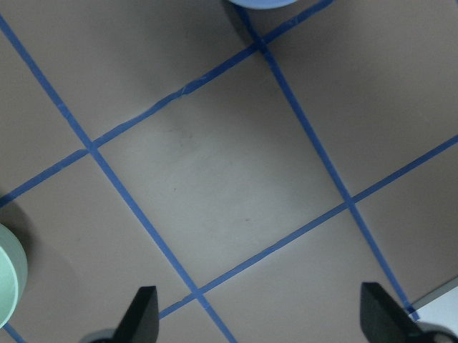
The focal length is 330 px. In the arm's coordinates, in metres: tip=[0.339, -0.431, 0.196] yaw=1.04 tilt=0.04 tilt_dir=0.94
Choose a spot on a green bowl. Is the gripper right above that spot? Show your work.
Green bowl: pixel (13, 261)
Going straight down, the gripper lands at: (235, 201)
Error right in the image ≈ -0.238 m
Error up in the image ≈ -0.053 m
Image right, in the arm's axes = (cos(yaw), sin(yaw)) = (cos(1.04), sin(1.04)) = (0.506, 0.862)
Image up, in the arm's axes = (-sin(yaw), cos(yaw)) = (-0.862, 0.506)
Move = error right × image right + error up × image up = -0.238 × (0.506, 0.862) + (-0.053) × (-0.862, 0.506) = (-0.075, -0.232) m
Target = tip + move = (0.339, -0.431) + (-0.075, -0.232) = (0.264, -0.663) m
Length of the move = √((-0.075)² + (-0.232)²) = 0.244 m
Lined up (within 0.02 m)? 0.244 ≥ 0.02, so no
